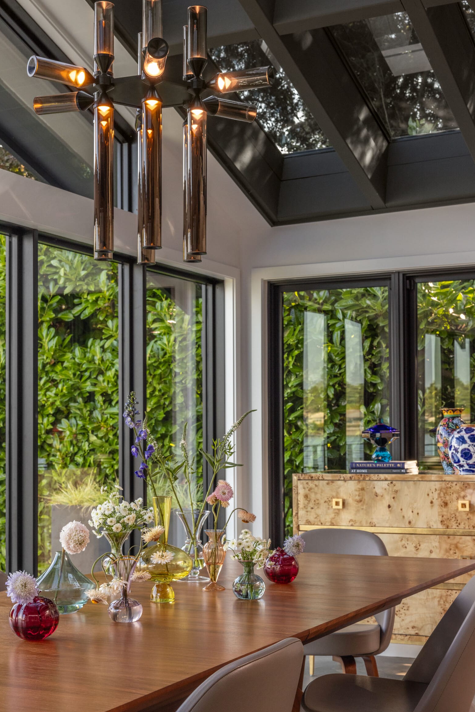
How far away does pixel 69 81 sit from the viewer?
78.7 inches

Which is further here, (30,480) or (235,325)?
(235,325)

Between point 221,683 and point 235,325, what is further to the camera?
point 235,325

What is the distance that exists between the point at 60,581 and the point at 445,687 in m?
1.01

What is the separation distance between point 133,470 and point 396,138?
2.50m

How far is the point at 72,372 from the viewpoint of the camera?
3864 mm

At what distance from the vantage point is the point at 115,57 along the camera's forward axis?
12.0ft

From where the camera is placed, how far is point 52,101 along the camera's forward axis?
7.00 feet

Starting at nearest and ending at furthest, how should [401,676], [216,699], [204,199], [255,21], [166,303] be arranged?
1. [216,699]
2. [204,199]
3. [255,21]
4. [401,676]
5. [166,303]

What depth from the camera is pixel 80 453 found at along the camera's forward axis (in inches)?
154

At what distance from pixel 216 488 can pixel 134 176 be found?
243 centimetres

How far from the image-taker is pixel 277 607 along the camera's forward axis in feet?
7.03

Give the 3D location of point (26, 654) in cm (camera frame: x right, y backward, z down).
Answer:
(-45, -167, 64)

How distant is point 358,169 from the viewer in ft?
14.6

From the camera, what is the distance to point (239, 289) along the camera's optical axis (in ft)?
17.4

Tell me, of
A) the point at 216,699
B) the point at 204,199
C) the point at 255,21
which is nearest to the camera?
the point at 216,699

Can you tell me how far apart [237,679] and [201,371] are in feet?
12.8

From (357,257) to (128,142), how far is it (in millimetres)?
1609

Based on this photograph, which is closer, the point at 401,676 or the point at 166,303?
the point at 401,676

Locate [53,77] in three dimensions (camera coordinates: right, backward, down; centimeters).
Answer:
(-47, -200, -72)

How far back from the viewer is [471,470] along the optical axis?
4432mm

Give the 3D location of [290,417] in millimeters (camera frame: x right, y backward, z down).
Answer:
(363, -5305, 416)

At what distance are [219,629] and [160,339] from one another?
289 centimetres
